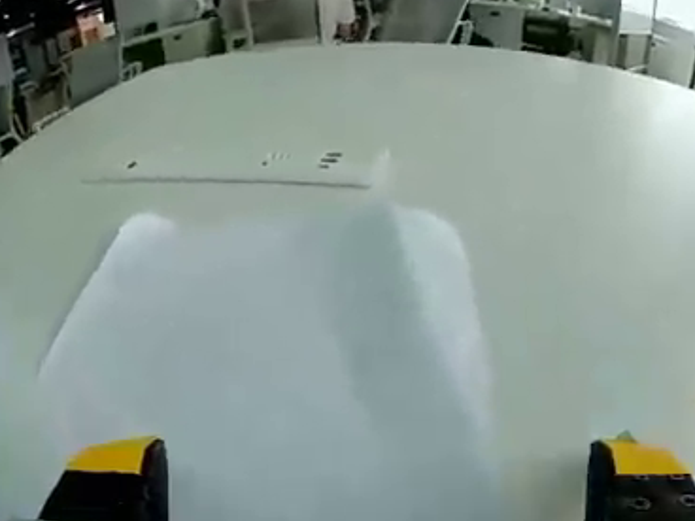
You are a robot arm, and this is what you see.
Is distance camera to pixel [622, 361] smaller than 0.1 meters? nope
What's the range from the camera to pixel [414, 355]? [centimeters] approx. 14.9 centimeters
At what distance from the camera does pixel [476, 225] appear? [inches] approx. 8.4 inches
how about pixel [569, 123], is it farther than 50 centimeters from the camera nope
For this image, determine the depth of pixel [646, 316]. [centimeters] approx. 14.6 centimeters
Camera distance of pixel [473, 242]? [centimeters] approx. 20.1 centimeters
